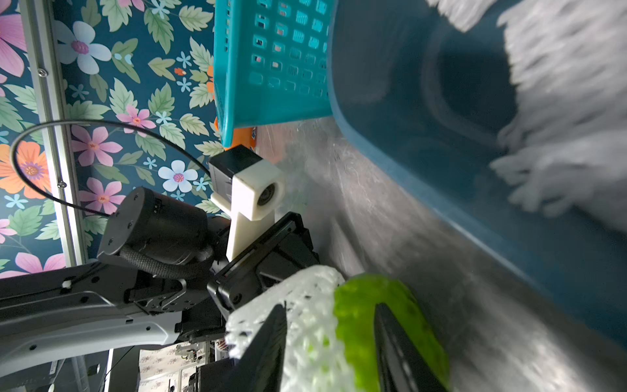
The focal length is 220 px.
The blue basket near (x=271, y=34) is how far from the camera?

around 147 mm

Quick one: lateral offset from the jaws to the blue basket near (x=271, y=34)?

left by 37 mm

in my own camera frame should I move up or down so I'm pointing straight at the blue basket near (x=271, y=34)

up

